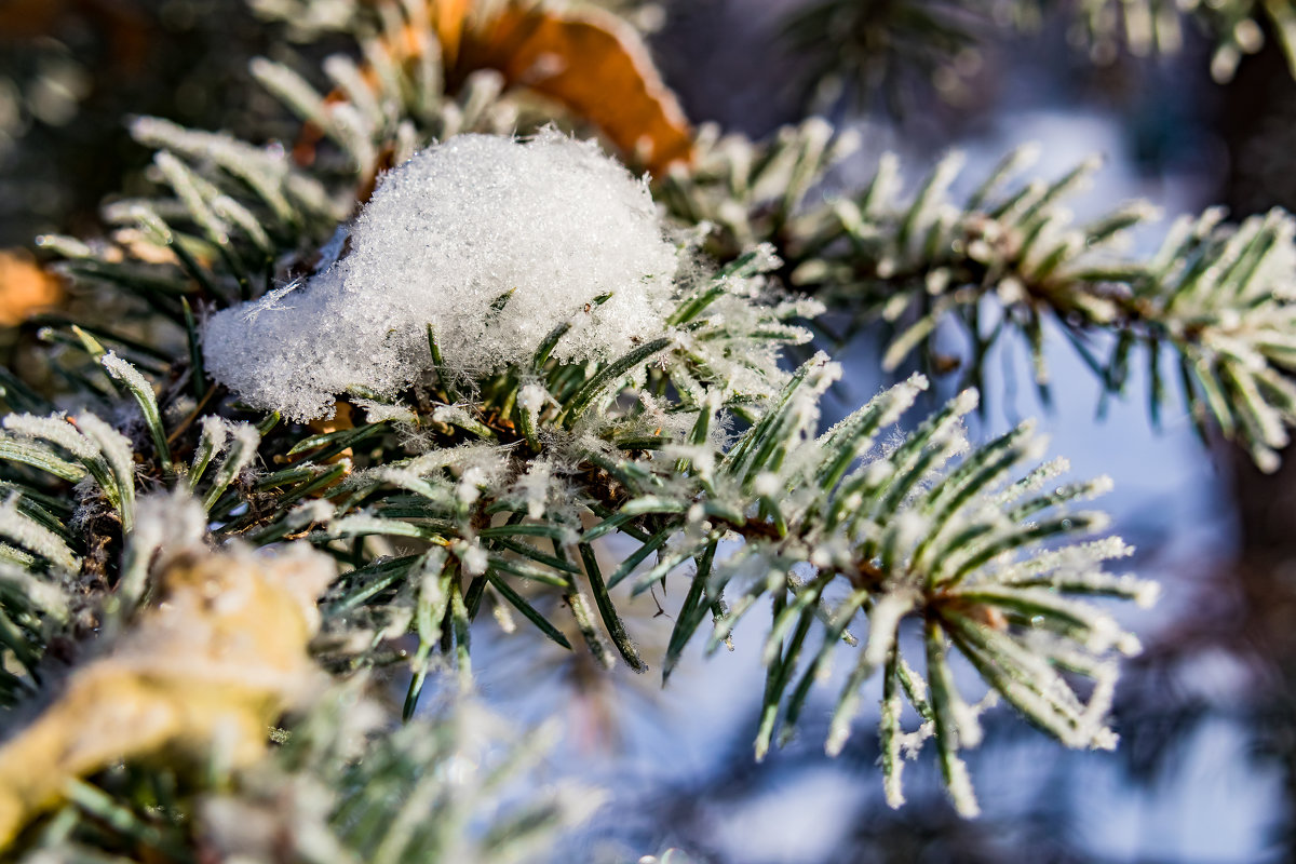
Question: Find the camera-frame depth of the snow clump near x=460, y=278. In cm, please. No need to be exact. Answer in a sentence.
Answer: Seen from the camera, the snow clump near x=460, y=278 lies at a depth of 13 centimetres.

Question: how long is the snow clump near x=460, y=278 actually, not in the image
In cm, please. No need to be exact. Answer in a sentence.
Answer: A ruler laid along the snow clump near x=460, y=278 would read about 5 centimetres.

